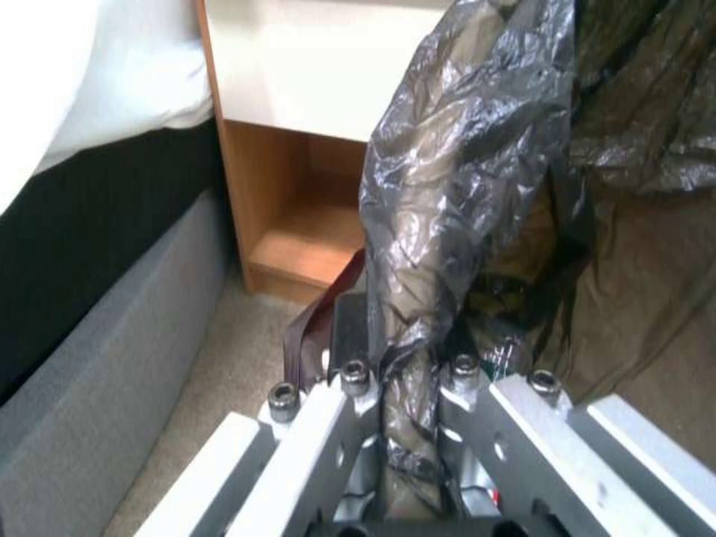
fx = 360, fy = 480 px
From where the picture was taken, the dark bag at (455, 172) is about 10.2 centimeters away.
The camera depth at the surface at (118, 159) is 40.4 centimeters.
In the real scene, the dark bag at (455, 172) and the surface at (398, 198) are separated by 1.7 centimeters, point to point.
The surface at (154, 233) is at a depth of 46.0 centimeters.
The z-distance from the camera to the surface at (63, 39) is 23.6 centimeters.
